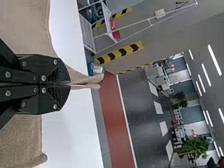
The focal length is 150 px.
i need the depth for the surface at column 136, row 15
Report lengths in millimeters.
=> 2251 mm or so.
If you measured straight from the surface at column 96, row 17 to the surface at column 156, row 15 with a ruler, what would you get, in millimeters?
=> Approximately 1108 mm.
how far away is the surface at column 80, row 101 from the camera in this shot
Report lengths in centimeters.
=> Roughly 46.4 cm from the viewpoint.
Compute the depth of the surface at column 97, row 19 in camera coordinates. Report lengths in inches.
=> Roughly 103.6 in.
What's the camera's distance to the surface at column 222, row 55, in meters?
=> Around 4.679 m.
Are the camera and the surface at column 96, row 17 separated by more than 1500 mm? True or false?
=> True
